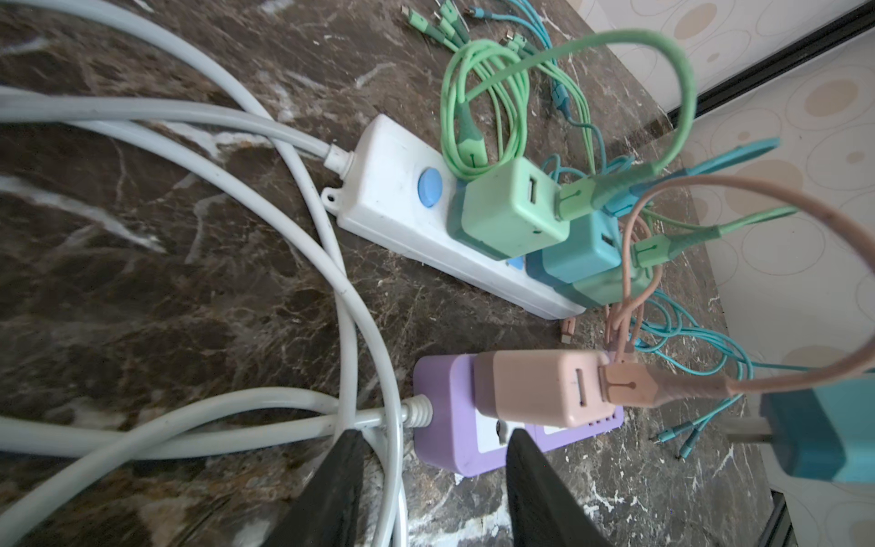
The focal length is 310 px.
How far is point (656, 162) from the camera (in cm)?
10.7
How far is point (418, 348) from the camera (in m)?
0.167
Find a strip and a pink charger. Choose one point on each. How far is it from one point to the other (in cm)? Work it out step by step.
Strip: pixel (439, 393), depth ~ 14.1 cm
Pink charger: pixel (535, 388), depth ~ 11.7 cm
Difference in the image plane ~ 3.8 cm
Depth difference = 14.1 - 11.7 = 2.4 cm
Total distance = sqrt(difference in the image plane**2 + depth difference**2) = sqrt(3.8**2 + 2.4**2) = 4.5 cm
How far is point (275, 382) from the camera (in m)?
0.124
